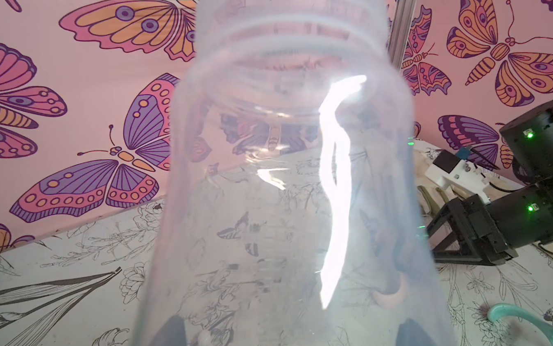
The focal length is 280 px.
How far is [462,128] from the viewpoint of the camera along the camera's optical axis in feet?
2.29

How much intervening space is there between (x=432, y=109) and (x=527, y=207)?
531mm

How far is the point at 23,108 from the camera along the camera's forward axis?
16.35 inches

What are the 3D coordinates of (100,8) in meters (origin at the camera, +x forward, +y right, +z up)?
(0.416, -0.253, 0.224)

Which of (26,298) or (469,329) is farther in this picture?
(26,298)

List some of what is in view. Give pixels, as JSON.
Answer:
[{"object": "clear bottle", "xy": [286, 208]}]

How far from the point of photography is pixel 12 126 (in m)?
0.42

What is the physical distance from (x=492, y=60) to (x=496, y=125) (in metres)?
0.14

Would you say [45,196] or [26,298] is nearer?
[26,298]

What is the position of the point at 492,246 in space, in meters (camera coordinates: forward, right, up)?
(0.292, 0.240, -0.076)

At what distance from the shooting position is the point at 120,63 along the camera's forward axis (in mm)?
456

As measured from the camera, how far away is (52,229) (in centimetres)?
50.1

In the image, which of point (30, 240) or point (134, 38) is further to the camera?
point (30, 240)

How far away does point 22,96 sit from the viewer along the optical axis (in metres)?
0.41

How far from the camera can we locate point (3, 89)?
1.300 feet

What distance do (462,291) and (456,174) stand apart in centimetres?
15.7

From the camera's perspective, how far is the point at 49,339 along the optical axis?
1.116ft

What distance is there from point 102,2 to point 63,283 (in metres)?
0.38
